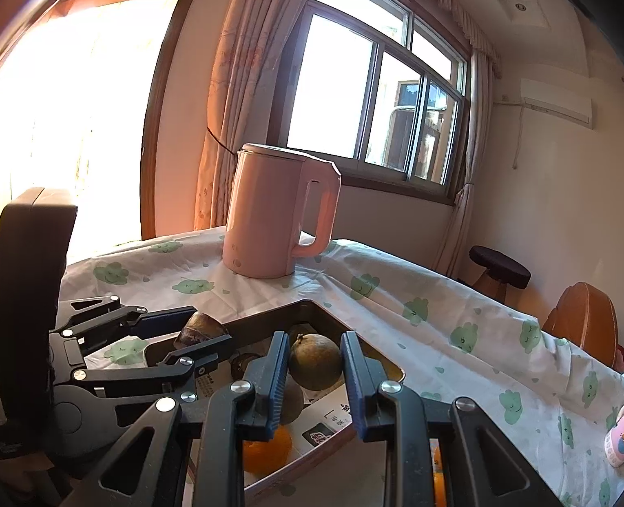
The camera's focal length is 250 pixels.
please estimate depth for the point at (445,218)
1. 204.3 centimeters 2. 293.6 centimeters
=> 1.
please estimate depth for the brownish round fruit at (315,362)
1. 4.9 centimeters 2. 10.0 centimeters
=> 2.
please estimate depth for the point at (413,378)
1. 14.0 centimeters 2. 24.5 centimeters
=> 2.
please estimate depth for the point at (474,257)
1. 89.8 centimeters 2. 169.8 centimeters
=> 2.
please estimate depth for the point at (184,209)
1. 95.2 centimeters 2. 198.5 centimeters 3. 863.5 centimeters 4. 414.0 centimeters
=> 1.
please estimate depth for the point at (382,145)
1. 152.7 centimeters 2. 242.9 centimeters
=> 1.
